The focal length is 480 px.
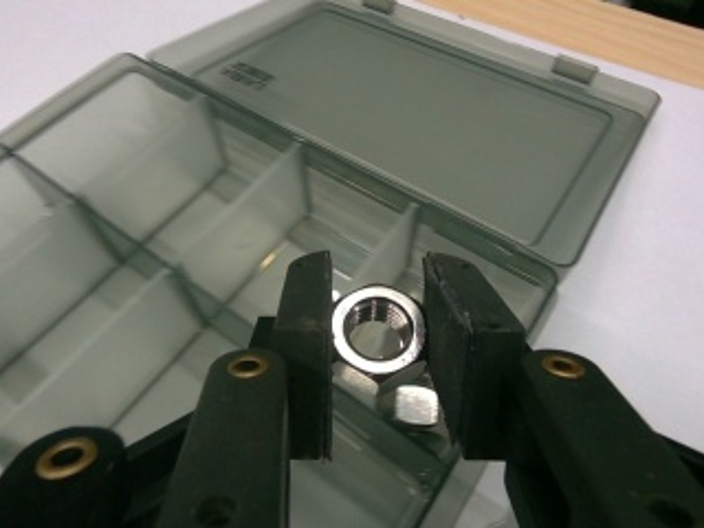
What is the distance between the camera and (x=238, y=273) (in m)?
0.177

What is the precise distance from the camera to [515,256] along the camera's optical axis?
14.5cm

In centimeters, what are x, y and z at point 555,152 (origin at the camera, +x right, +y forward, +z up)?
(9.1, 21.6, 5.0)

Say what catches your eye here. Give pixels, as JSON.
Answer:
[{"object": "steel hex nut", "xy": [377, 328]}]

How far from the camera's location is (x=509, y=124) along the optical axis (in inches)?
8.93

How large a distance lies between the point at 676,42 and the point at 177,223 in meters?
0.312

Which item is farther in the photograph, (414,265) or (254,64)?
(254,64)

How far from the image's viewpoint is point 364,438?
6.03 inches

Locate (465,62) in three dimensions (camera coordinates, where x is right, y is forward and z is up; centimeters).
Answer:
(5.9, 25.3, 10.6)

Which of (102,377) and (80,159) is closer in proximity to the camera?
(102,377)

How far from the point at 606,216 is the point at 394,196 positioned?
0.099 meters

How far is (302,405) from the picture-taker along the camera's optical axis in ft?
0.232

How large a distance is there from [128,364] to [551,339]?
0.144 metres

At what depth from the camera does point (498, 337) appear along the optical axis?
0.068 meters

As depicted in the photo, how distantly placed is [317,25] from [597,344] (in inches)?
8.69

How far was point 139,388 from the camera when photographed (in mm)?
161

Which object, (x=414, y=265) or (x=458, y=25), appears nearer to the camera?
(x=414, y=265)

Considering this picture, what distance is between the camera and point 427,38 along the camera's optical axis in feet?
0.865
